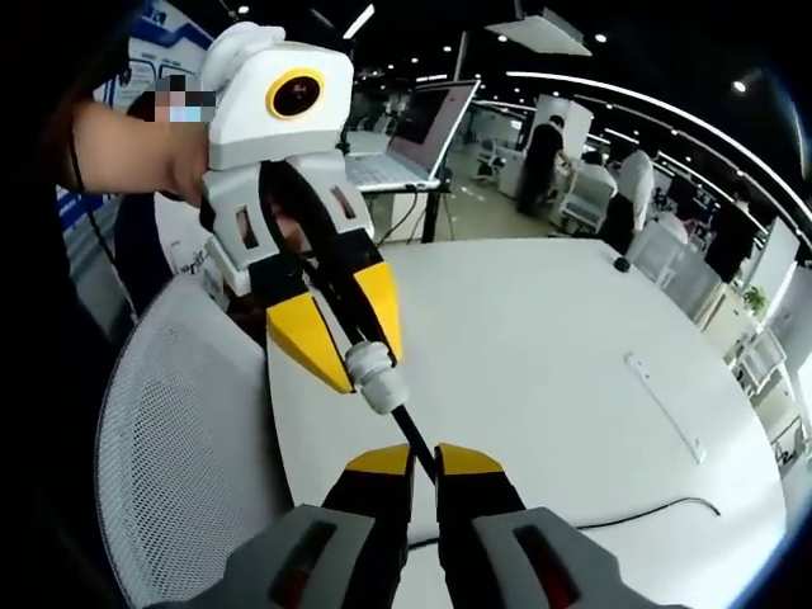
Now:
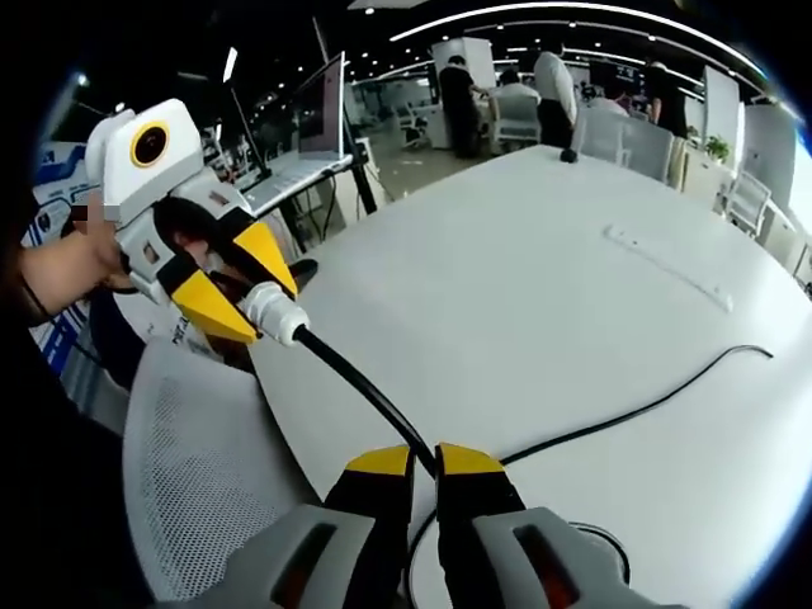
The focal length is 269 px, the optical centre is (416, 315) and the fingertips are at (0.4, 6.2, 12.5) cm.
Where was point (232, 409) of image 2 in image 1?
[233, 379]
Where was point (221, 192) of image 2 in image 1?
[347, 195]
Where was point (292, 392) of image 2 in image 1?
[299, 390]
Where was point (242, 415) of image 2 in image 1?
[240, 388]
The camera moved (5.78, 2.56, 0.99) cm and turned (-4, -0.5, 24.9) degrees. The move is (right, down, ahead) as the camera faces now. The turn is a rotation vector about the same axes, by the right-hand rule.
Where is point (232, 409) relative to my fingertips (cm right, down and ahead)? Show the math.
In image 1: (233, 379)
Lens distortion: too large to triangulate
Depth by eye ≈ 25.5 cm
Right of the camera ≈ -22.2 cm
Down from the camera ≈ 11.4 cm
From the fingertips = (right, down, depth) − fingertips = (-22.2, 11.4, 25.5) − (0.4, 6.2, 12.5) = (-22.6, 5.2, 13.0) cm
Between the fingers? no
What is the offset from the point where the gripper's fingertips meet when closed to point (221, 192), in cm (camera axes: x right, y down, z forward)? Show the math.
In image 1: (347, 195)
Lens distortion: too large to triangulate
Depth by eye ≈ 13.3 cm
Right of the camera ≈ -13.3 cm
Down from the camera ≈ -8.4 cm
From the fingertips = (right, down, depth) − fingertips = (-13.3, -8.4, 13.3) − (0.4, 6.2, 12.5) = (-13.7, -14.6, 0.8) cm
Between the fingers? no
